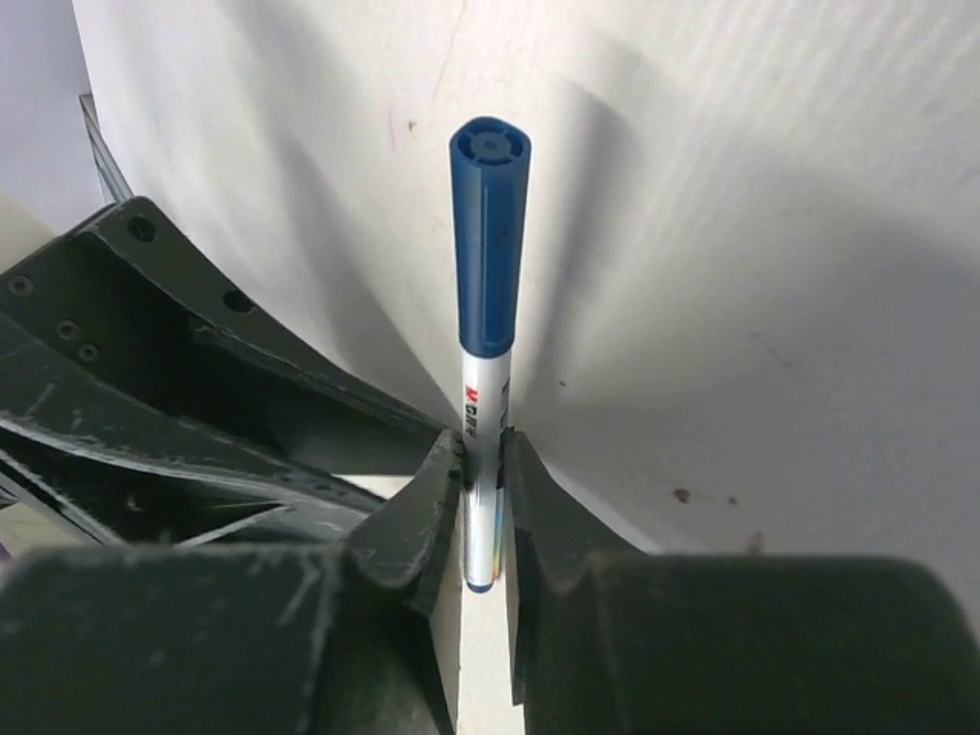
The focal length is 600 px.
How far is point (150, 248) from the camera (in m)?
0.169
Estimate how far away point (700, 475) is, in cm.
11.1
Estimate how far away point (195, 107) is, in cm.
29.5
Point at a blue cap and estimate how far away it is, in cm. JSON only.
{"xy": [487, 149], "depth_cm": 8.8}
